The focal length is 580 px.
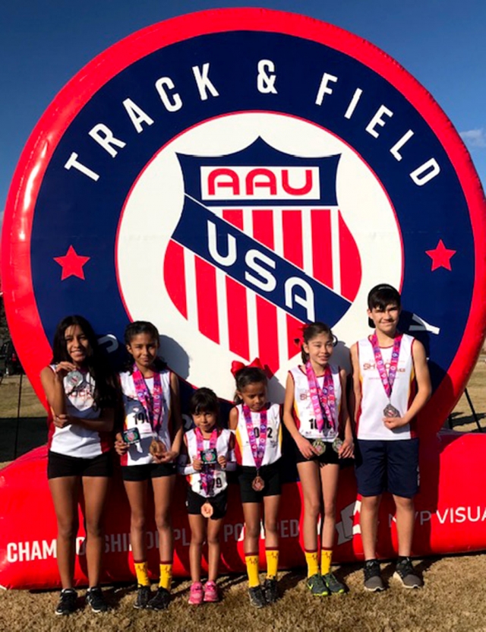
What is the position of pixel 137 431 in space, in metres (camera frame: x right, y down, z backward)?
(-0.58, 0.63, -3.18)

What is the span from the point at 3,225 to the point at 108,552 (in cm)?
204

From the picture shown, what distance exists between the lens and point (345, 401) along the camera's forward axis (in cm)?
344

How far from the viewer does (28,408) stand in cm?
1113

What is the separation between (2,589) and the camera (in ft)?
11.2

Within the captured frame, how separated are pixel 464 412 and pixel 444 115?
23.1 ft

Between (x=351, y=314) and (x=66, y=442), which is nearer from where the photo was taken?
(x=66, y=442)

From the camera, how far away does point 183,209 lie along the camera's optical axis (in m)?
3.56

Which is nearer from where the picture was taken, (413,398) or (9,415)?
(413,398)

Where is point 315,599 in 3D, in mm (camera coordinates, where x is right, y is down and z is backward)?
(401, 1568, -3191)

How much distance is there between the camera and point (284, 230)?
12.0 feet

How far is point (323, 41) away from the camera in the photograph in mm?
3590

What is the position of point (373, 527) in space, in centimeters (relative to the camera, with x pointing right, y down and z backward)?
(78, 125, -342)

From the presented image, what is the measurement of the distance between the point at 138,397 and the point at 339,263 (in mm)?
1504

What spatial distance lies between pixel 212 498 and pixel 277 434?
508 mm

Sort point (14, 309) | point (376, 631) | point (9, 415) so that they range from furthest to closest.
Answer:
1. point (9, 415)
2. point (14, 309)
3. point (376, 631)

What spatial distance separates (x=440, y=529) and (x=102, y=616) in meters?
2.09

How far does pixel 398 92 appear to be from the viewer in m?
3.64

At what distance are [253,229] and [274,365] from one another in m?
0.87

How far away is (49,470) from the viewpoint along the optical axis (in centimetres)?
314

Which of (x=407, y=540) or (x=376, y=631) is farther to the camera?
(x=407, y=540)

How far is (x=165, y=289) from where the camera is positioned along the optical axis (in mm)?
3543

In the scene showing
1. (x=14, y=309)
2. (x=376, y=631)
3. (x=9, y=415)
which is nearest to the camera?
(x=376, y=631)
